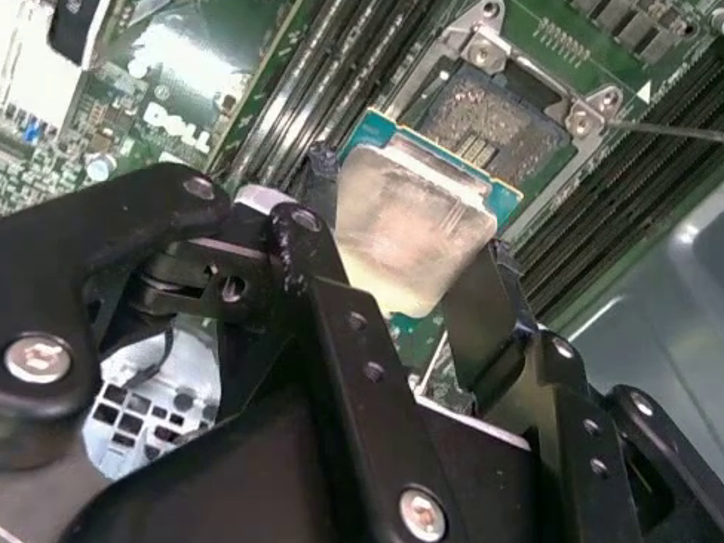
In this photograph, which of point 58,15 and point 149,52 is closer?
point 58,15

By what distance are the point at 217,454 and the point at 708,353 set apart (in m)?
0.197

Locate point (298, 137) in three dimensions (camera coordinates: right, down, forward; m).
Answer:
(-0.024, -0.050, 0.221)

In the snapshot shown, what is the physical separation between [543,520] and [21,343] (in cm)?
6.7

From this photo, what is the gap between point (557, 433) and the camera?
8.9 centimetres

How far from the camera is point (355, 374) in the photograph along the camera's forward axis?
76mm

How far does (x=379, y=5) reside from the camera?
0.193 metres

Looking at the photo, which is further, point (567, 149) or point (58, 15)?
point (567, 149)

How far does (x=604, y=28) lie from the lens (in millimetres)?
197

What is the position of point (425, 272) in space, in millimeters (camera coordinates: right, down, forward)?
(17, 0, 155)

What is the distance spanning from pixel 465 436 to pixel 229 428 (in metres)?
0.035

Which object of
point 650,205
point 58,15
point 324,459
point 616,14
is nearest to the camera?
point 324,459

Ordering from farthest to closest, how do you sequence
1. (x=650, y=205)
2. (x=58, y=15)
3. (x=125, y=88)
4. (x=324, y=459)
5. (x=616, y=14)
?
(x=650, y=205) → (x=125, y=88) → (x=616, y=14) → (x=58, y=15) → (x=324, y=459)

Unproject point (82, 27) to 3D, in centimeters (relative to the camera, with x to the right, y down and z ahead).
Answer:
(-6.5, -5.7, 13.5)

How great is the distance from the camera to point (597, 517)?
0.075m

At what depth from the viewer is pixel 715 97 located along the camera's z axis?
0.208 metres

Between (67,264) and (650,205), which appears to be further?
(650,205)

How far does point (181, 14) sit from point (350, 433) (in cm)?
17.8

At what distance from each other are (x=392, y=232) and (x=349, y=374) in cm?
7.5

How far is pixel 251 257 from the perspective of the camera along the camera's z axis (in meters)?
0.109

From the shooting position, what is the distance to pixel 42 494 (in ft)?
0.194

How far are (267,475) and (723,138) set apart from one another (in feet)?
0.714

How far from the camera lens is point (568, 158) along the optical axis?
0.735 ft
